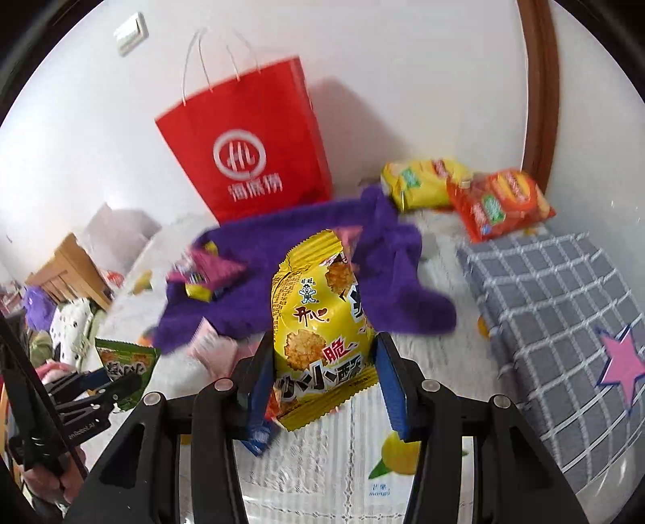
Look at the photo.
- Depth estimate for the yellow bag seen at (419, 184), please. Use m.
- 0.364 m or so.
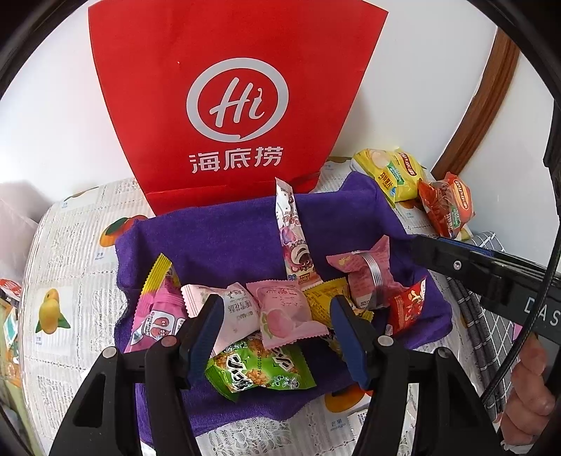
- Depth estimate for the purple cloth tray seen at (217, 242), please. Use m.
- 0.235 m or so.
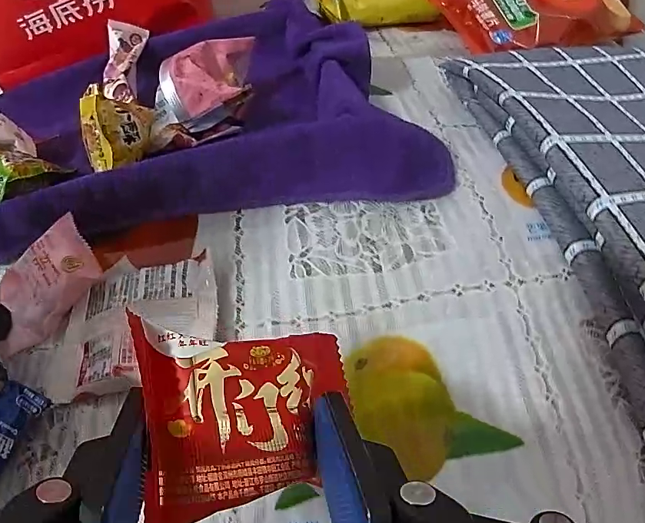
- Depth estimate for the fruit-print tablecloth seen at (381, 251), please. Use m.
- 0.215 m or so.
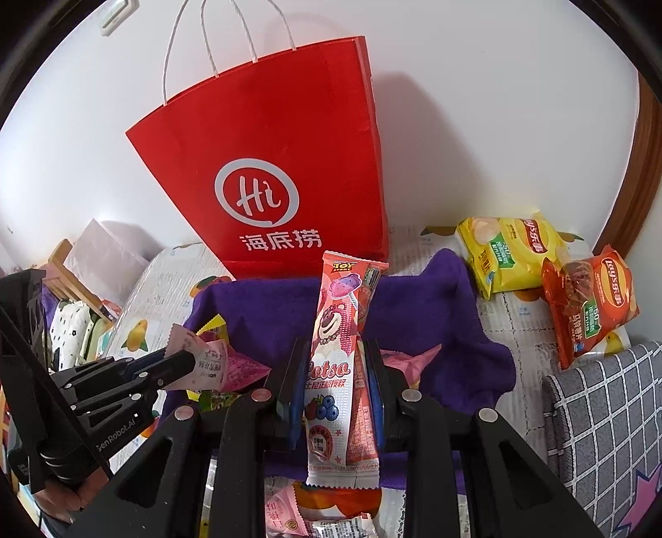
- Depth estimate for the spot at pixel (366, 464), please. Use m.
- 0.073 m or so.
